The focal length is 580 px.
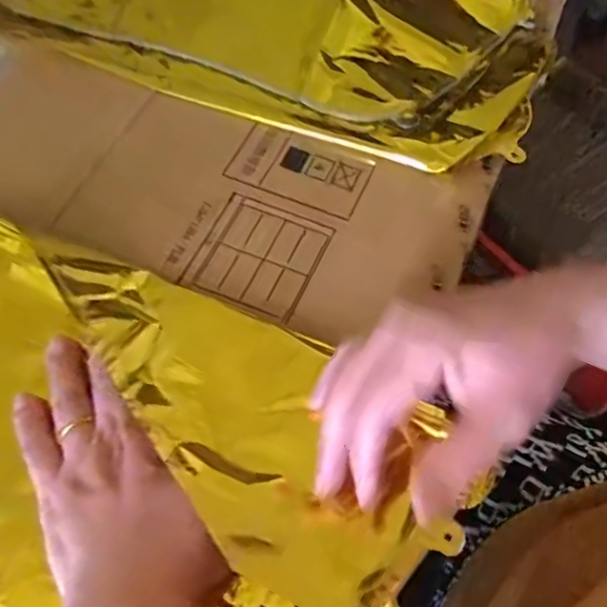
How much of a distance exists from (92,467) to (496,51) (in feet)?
1.311

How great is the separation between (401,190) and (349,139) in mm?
54

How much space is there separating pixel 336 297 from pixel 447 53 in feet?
0.717

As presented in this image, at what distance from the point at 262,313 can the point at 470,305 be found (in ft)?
0.476

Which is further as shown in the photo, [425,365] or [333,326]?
[333,326]

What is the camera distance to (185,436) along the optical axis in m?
0.292

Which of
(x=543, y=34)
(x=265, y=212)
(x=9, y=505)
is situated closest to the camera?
(x=9, y=505)

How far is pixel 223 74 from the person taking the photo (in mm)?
441

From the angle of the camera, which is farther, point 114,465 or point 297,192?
point 297,192

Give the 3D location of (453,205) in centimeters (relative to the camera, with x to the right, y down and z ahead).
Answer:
(10.3, -6.6, 37.8)

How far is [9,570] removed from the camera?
0.304 meters

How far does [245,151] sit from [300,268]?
101 mm

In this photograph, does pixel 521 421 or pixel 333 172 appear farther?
pixel 333 172

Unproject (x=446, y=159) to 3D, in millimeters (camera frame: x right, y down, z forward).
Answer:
(100, -99, 389)

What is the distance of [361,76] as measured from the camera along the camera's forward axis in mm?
430

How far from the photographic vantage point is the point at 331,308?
34.9 centimetres

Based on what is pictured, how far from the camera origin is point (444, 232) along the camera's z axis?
37.1cm

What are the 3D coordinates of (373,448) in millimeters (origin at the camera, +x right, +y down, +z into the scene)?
(30, 59, 233)

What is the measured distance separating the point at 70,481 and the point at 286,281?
15.5 centimetres

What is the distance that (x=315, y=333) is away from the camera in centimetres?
33.9

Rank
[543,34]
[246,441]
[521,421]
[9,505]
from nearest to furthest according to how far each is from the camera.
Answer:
[521,421], [246,441], [9,505], [543,34]

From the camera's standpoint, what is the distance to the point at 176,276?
370 millimetres

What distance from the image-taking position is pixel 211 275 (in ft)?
1.213
